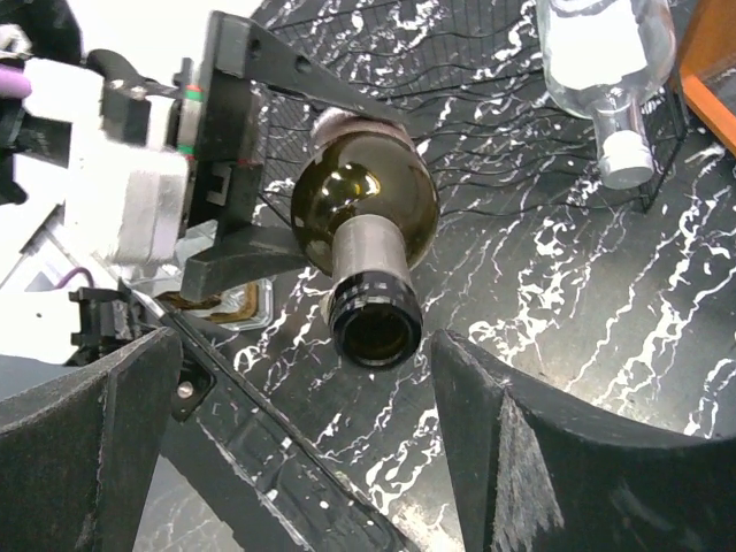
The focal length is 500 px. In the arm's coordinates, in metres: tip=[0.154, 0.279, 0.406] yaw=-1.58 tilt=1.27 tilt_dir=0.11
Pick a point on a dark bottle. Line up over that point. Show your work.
Dark bottle: pixel (362, 198)
Spot straight below the gripper: (459, 435)
Offset right in the picture ≈ 0.007 m (as if seen from straight overhead; perspective puts the point's pixel left of the landing spot)
Offset up in the picture ≈ 0.073 m
Picture right, in the arm's axes = (cos(yaw), sin(yaw)) = (cos(-1.58), sin(-1.58)) = (-0.009, -1.000)
Picture up, in the arm's axes = (-sin(yaw), cos(yaw)) = (1.000, -0.009)
Move = offset right × picture right + offset up × picture up = 0.007 × (-0.009, -1.000) + 0.073 × (1.000, -0.009) = (0.073, -0.008) m
Goal = tip + move = (0.154, 0.279) + (0.073, -0.008) = (0.227, 0.271) m
Distance to move = √(0.073² + (-0.008)²) = 0.073 m
Lined up before the move (within 0.02 m)? 0.073 ≥ 0.02, so no
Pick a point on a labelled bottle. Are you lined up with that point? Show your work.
Labelled bottle: pixel (606, 37)
Spot straight below the gripper: (459, 435)
Offset right in the picture ≈ 0.165 m
Offset up in the picture ≈ 0.284 m
Picture right, in the arm's axes = (cos(yaw), sin(yaw)) = (cos(-1.58), sin(-1.58)) = (-0.009, -1.000)
Picture up, in the arm's axes = (-sin(yaw), cos(yaw)) = (1.000, -0.009)
Move = offset right × picture right + offset up × picture up = 0.165 × (-0.009, -1.000) + 0.284 × (1.000, -0.009) = (0.283, -0.168) m
Goal = tip + move = (0.154, 0.279) + (0.283, -0.168) = (0.437, 0.111) m
Distance to move = √(0.283² + (-0.168)²) = 0.329 m
Lined up (within 0.02 m)? 0.329 ≥ 0.02, so no
